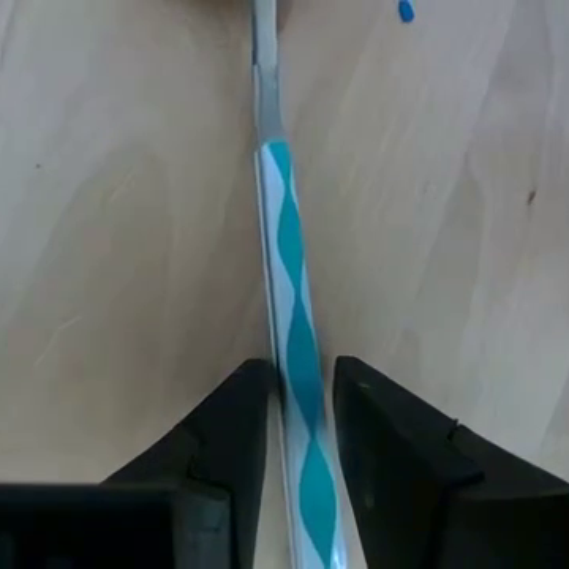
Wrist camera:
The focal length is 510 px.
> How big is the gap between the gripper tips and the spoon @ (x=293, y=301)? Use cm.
1.8 cm
